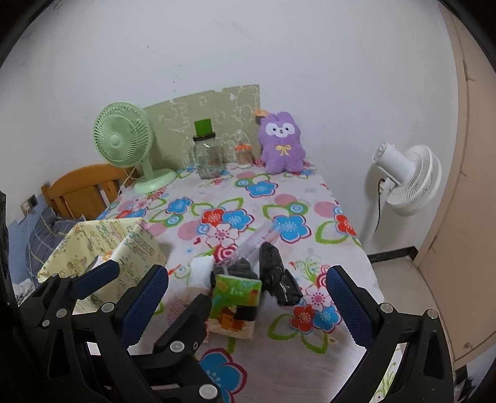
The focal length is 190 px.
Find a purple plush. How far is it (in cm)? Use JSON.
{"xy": [283, 153], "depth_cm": 54.2}
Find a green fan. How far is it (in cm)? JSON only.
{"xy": [123, 133], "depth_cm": 43.1}
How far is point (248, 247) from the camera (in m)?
0.30
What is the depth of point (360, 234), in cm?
88.8
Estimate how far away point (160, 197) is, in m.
0.55
